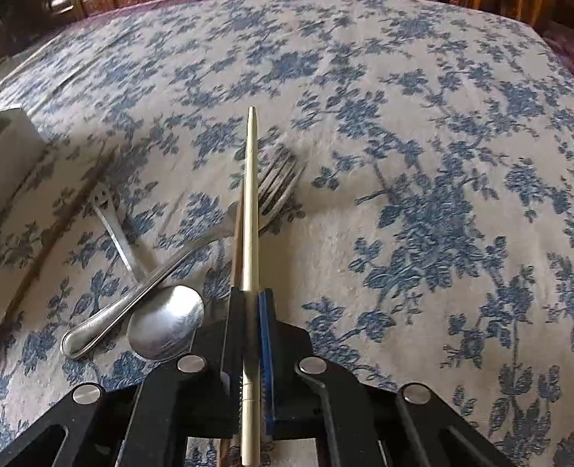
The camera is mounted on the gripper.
How far is pixel (194,441) from me, looking through this camera?
124 millimeters

Work out how much farther pixel (45,92) lies from the camera than pixel (157,297) does.
203 millimeters

Roughly how far is pixel (528,240) from pixel (194,441) in the actual scene?
209 millimeters

Depth estimate for pixel (263,255), please.
178 millimeters

Let me know the depth of pixel (281,14).
394 millimeters

Estimate how far from the lens pixel (59,172) is.
244 millimeters

What's the depth of pixel (528,240) in this frame?
163 millimeters

